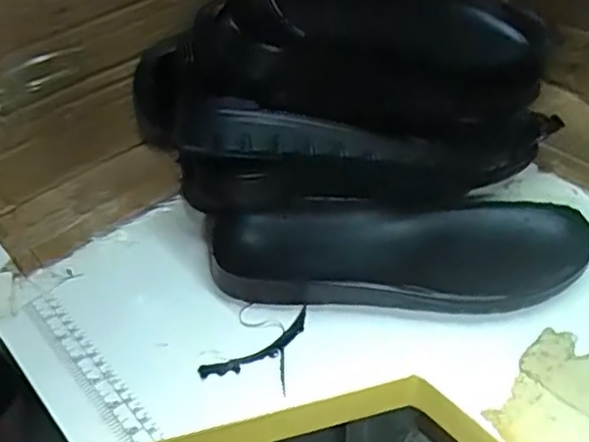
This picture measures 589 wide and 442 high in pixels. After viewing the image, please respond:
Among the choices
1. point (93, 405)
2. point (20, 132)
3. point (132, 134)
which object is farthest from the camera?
point (132, 134)

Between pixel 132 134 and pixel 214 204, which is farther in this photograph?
pixel 132 134

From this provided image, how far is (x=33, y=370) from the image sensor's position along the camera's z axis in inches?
18.72

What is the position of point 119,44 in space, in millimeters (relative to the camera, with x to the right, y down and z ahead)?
(-161, -163, 615)

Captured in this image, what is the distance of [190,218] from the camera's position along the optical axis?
0.571 metres

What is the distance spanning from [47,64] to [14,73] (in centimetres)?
3.1

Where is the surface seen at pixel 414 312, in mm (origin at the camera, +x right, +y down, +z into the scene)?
(86, 66, 488)

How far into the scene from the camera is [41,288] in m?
0.526

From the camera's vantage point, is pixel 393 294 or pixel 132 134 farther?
pixel 132 134

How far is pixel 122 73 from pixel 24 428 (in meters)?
0.737

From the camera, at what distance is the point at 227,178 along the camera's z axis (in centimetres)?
51.4

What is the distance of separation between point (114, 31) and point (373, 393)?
15.94 inches

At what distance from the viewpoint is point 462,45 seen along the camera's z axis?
620 millimetres

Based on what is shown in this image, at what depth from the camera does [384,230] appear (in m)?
0.541

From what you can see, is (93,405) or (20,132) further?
(20,132)

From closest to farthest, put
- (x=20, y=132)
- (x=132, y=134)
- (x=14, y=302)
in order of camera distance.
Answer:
(x=14, y=302) → (x=20, y=132) → (x=132, y=134)

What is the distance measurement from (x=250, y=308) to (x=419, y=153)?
0.571ft

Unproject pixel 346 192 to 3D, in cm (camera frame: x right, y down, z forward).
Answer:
(4.1, -2.2, 52.8)

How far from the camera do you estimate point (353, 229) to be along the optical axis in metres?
0.537

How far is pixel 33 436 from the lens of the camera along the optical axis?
1.103m

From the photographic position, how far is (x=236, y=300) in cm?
50.3

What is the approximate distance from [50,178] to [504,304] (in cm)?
40.1

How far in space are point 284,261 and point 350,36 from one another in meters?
0.184
